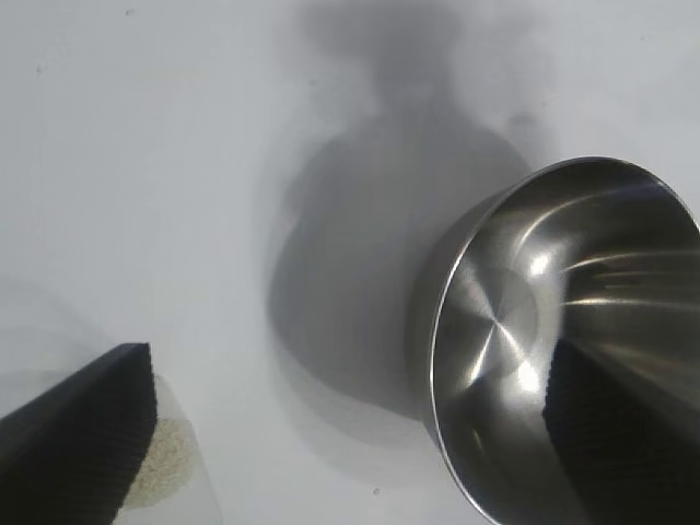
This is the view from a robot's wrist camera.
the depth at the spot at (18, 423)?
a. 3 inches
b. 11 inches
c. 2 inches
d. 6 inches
a

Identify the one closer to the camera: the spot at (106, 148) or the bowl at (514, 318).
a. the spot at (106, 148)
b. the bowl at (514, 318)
a

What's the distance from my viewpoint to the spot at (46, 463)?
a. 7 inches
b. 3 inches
b

